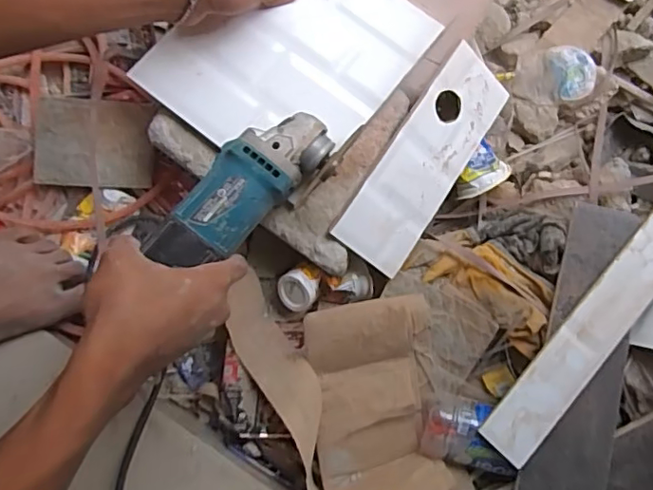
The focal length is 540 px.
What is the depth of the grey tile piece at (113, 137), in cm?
59.8
